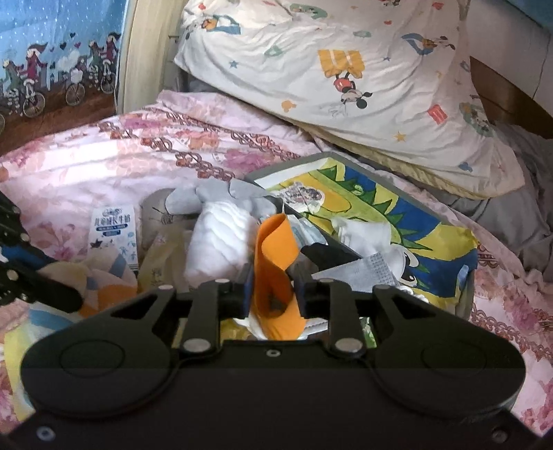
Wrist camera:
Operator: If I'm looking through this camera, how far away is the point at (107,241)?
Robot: ~0.213 m
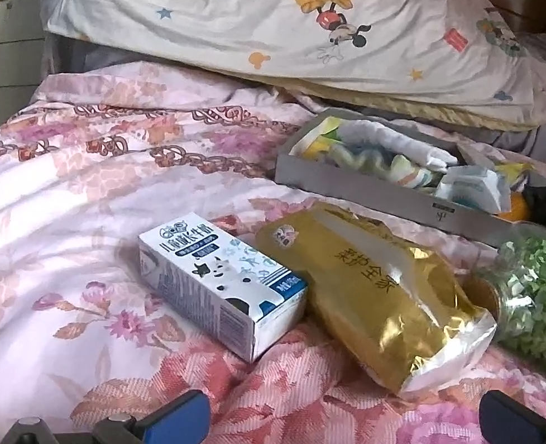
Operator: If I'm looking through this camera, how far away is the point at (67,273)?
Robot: ~0.273 m
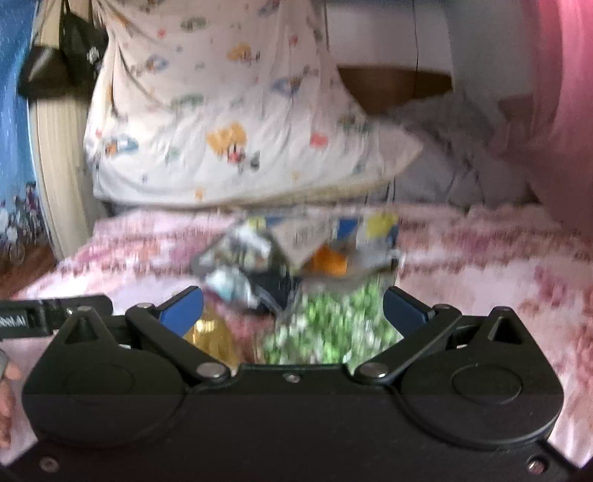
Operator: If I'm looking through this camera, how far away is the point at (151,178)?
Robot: ~0.682 m
